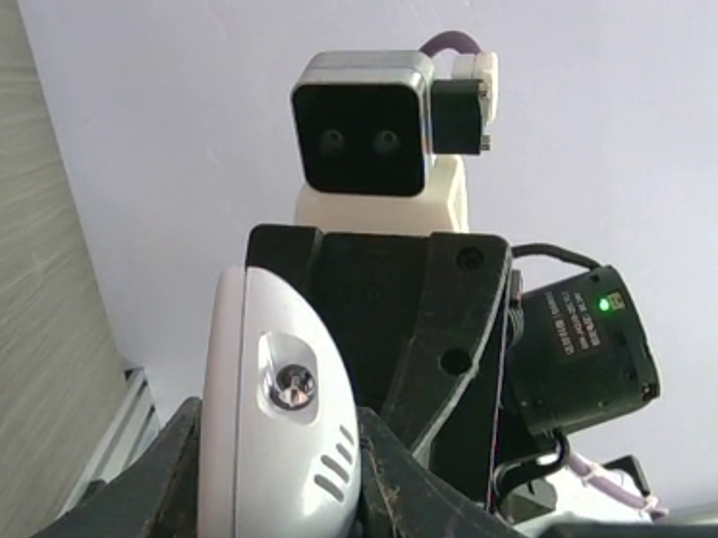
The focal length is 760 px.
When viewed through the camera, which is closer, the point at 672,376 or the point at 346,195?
the point at 346,195

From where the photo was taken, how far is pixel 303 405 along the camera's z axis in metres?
0.087

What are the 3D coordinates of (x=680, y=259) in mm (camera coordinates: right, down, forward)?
(313, -8, 768)

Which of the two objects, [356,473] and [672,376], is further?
[672,376]

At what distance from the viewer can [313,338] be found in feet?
0.315

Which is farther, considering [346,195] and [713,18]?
[713,18]

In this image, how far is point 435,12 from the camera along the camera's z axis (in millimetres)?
686

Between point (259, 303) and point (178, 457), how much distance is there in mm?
29

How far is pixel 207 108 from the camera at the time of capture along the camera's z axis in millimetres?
686

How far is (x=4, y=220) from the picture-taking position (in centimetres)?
50.3

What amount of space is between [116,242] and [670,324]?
1.821 feet

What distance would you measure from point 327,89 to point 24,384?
0.346 m

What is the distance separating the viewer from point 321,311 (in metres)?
0.230

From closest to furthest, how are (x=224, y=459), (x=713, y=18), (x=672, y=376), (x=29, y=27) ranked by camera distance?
(x=224, y=459), (x=29, y=27), (x=713, y=18), (x=672, y=376)

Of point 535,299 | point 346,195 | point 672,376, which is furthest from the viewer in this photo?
point 672,376

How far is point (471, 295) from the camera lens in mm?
212

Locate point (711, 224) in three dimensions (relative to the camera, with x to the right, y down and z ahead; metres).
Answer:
(0.339, -0.042, 0.762)

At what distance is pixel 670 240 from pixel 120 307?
53.9cm

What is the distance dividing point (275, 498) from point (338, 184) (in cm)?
18.6

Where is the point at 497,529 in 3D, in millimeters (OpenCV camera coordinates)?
(15, 29, 84)

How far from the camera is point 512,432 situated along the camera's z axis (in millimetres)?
293

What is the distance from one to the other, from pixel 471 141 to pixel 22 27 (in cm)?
51.6

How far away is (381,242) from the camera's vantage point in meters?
0.235
